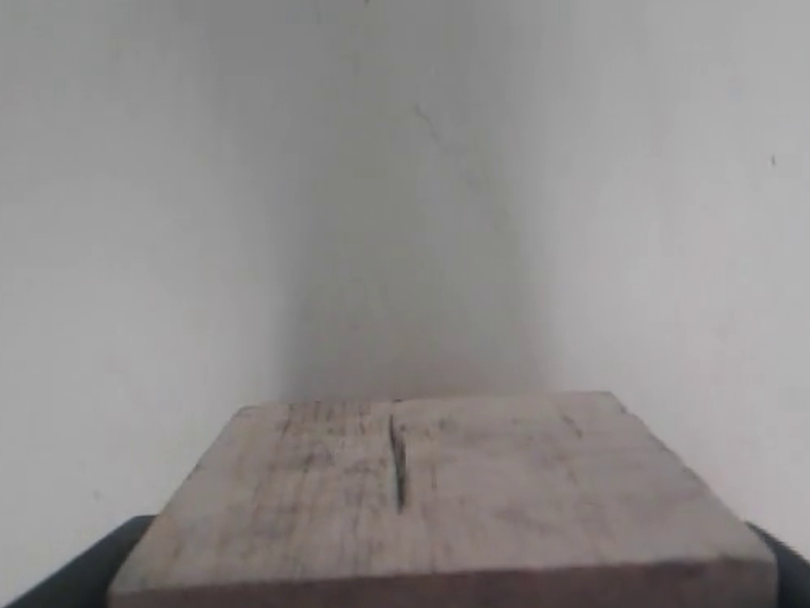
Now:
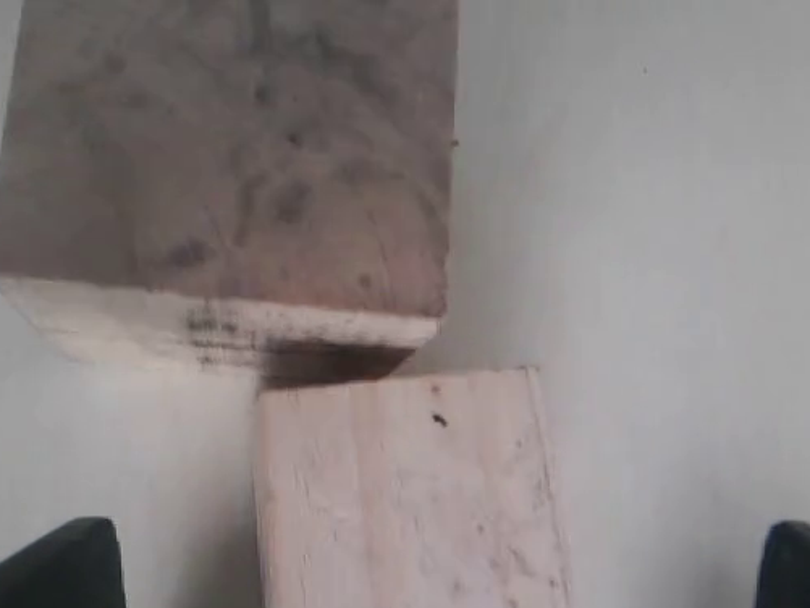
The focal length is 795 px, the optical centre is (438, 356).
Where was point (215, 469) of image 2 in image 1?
out of view
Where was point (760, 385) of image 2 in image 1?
out of view
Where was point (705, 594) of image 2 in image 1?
out of view
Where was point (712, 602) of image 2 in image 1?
out of view
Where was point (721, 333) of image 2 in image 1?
out of view
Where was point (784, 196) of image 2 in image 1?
out of view
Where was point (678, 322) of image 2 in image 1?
out of view
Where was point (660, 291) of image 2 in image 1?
out of view
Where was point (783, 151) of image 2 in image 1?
out of view
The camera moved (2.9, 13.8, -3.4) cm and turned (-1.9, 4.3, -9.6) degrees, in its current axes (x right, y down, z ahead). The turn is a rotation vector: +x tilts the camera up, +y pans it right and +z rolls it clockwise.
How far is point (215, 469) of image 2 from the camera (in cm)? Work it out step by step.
In image 1: out of view, so can't triangulate
Depth ≈ 20.9 cm
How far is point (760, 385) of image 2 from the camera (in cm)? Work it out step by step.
In image 1: out of view, so can't triangulate
Depth ≈ 25.3 cm
